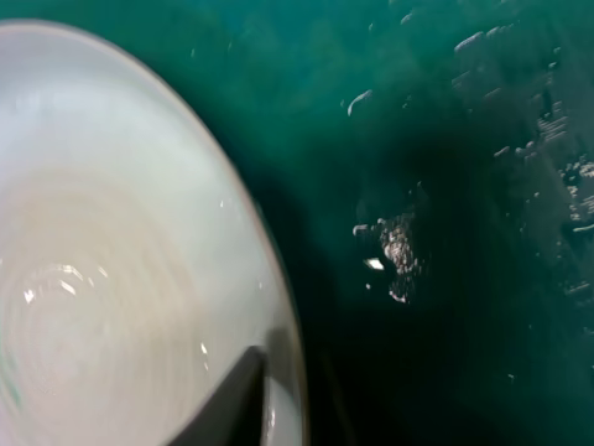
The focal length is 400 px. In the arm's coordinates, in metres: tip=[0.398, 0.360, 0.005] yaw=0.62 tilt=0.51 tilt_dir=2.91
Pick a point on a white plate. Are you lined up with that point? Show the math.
White plate: pixel (93, 290)
Going straight down, the gripper lands at: (292, 364)
Gap right in the image ≈ -0.065 m
Gap up in the image ≈ 0.012 m
Image right, in the arm's axes = (cos(yaw), sin(yaw)) = (cos(0.62), sin(0.62)) = (0.814, 0.581)
Image up, in the arm's axes = (-sin(yaw), cos(yaw)) = (-0.581, 0.814)
Move = gap right × image right + gap up × image up = -0.065 × (0.814, 0.581) + 0.012 × (-0.581, 0.814) = (-0.060, -0.028) m
New position = tip + move = (0.398, 0.360) + (-0.060, -0.028) = (0.338, 0.332) m
Length of the move = √((-0.060)² + (-0.028)²) = 0.066 m
Lined up (within 0.02 m)? 0.066 ≥ 0.02, so no
